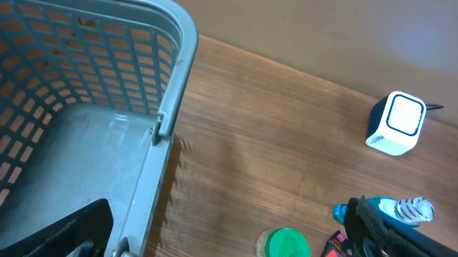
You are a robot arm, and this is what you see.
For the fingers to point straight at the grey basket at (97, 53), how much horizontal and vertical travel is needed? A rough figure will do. 19 centimetres to the left and 2 centimetres up
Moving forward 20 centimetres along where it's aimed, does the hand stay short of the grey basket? yep
